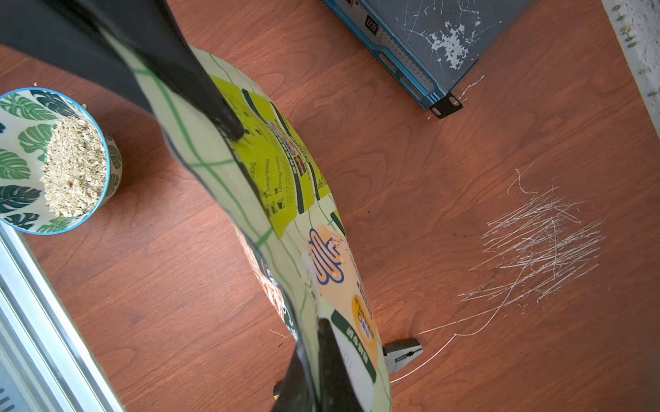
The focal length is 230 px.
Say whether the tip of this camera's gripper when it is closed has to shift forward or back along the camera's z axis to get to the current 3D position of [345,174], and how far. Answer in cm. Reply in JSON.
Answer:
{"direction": "forward", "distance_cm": 17.4}

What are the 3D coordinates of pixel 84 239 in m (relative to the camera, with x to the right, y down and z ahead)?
(-0.268, 0.041, 0.265)

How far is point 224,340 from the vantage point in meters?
0.276

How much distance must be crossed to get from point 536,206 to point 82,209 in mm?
496

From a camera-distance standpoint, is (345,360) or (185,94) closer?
(185,94)

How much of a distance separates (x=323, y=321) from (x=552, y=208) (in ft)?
1.118

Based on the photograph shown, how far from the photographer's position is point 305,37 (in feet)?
0.855

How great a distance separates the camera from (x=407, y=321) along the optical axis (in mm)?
280

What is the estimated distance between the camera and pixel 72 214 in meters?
0.225

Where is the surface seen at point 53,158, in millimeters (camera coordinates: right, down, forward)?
(-274, -42, 239)

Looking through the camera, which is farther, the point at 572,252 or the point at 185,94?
the point at 572,252

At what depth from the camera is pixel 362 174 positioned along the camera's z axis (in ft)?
0.886

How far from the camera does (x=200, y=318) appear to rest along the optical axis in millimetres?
274

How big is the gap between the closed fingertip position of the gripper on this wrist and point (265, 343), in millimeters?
222

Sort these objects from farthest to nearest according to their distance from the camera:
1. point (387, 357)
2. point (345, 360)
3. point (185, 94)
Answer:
point (387, 357)
point (345, 360)
point (185, 94)

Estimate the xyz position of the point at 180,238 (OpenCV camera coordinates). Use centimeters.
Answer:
(-15.9, 3.9, 26.8)

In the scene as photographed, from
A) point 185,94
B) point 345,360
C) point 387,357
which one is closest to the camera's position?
point 185,94

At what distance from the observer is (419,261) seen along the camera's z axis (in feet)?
0.909

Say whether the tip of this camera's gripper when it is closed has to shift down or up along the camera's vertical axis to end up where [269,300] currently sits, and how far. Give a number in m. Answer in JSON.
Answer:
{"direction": "down", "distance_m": 0.058}

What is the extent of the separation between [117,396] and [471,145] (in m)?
0.505

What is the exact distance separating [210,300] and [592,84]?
51.1cm

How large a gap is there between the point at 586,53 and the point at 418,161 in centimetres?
23.2

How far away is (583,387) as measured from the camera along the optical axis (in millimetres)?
291

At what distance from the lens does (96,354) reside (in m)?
0.272

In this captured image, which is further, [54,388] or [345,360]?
[54,388]

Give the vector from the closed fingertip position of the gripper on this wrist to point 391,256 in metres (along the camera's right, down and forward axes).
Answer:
(0.086, 0.010, 0.181)

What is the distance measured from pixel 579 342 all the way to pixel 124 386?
21.93 inches
